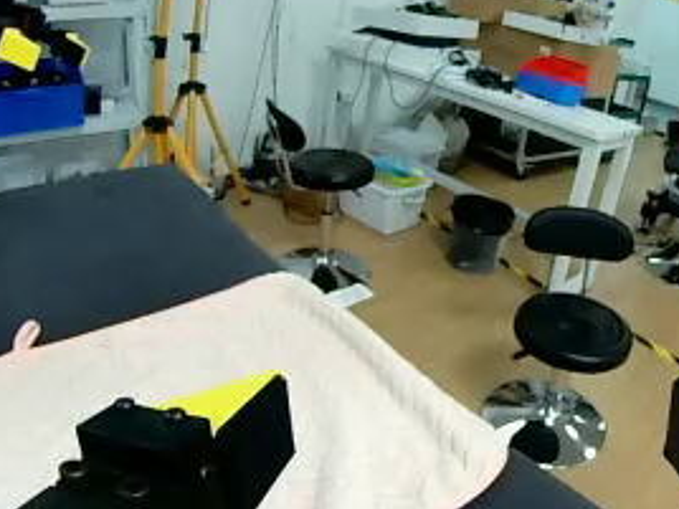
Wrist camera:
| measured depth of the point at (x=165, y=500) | 8cm. |
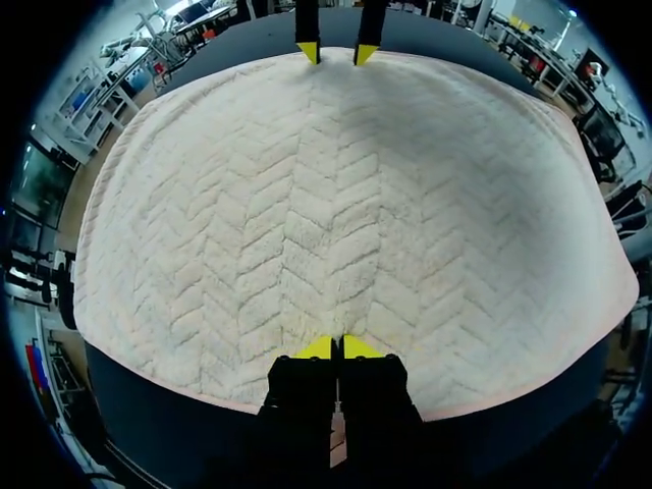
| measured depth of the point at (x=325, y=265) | 11cm. |
